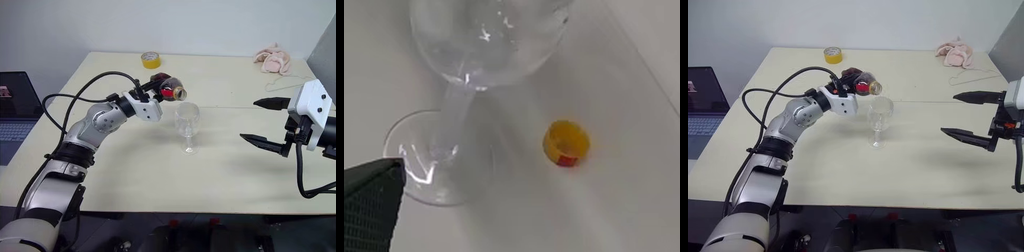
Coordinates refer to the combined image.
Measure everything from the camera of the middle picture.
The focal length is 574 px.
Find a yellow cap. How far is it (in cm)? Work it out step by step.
Position in the image: (567, 144)
Opposite edges: (549, 127), (582, 160)
Size in pixels = √((582 - 549)² + (160 - 127)²) = 47 px
True size ≈ 3.0 cm
Distance from the camera = focal length · true size / size in pixels = 574 · 3.0 / 47 = 36.6 cm
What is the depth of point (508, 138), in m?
0.371
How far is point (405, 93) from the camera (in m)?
0.365
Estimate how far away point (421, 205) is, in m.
0.323
